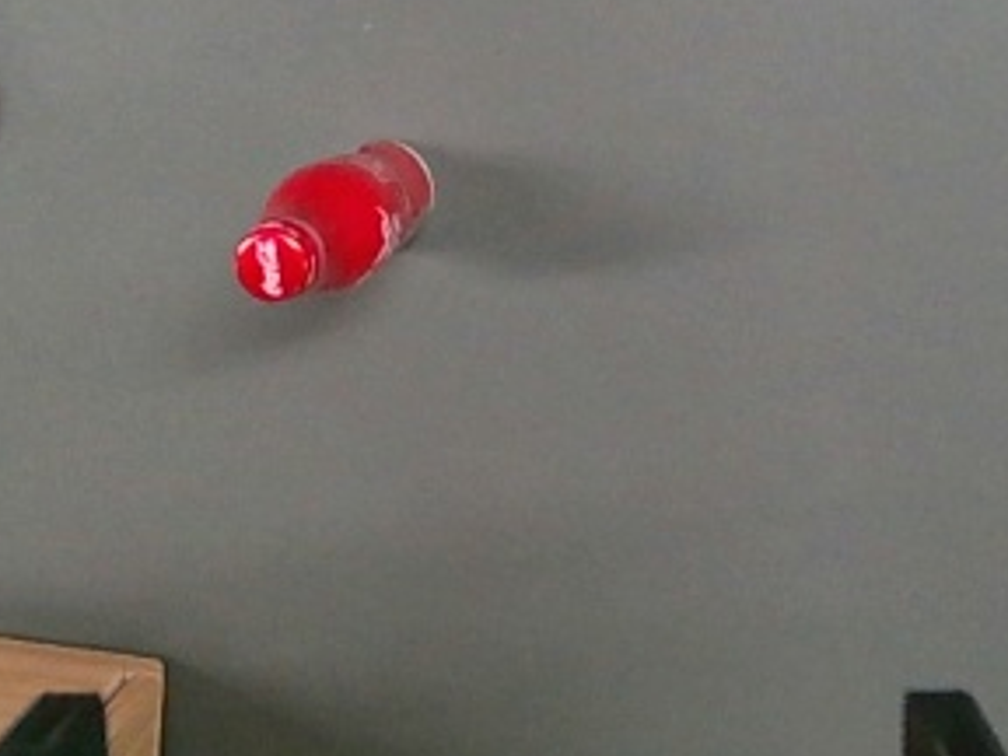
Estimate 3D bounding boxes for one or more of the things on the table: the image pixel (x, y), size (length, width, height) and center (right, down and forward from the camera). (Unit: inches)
red bottle: [330, 222]; [1.7, 1.6, 7.9]; [-2.4, -2.7, 21.7] in

